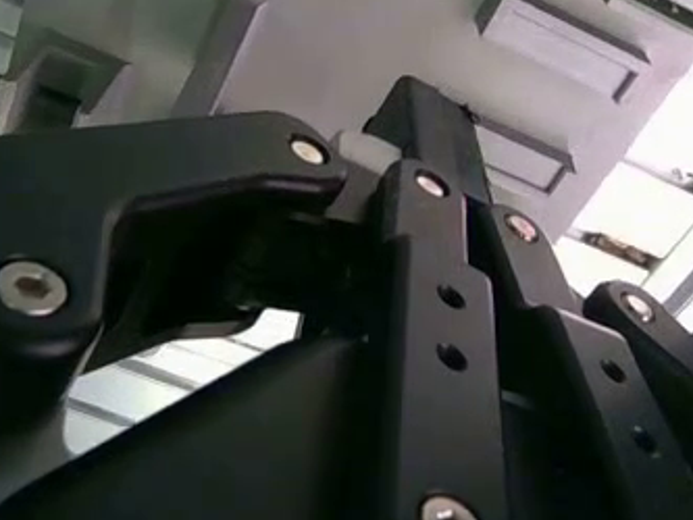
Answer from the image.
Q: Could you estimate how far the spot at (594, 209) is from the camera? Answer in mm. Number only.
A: 325
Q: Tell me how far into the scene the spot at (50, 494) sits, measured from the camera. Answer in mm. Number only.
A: 64
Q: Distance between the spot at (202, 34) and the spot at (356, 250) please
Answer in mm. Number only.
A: 187
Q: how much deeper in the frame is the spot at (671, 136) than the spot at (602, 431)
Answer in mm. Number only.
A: 219
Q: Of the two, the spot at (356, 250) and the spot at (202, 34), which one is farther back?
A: spot at (202, 34)
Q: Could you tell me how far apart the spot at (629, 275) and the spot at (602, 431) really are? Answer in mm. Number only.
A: 278
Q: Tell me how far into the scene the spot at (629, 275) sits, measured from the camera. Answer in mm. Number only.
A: 347
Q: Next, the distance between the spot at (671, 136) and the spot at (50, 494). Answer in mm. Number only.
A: 287
